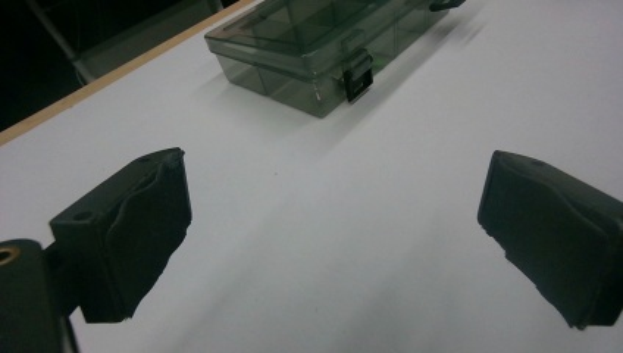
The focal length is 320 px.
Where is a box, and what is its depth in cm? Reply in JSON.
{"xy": [301, 50], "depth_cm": 20.7}
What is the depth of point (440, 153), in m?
0.190
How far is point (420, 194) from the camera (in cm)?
17.2
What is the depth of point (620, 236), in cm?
5.8
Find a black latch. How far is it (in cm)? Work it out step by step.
Location: (357, 63)
Endpoints: (358, 49), (358, 96)
Size in the image = 96 − 49 = 47 px
Actual size ≈ 3.4 cm
Distance from the camera = focal length × actual size ÷ size in the image = 320 × 3.4 ÷ 47 = 23.1 cm
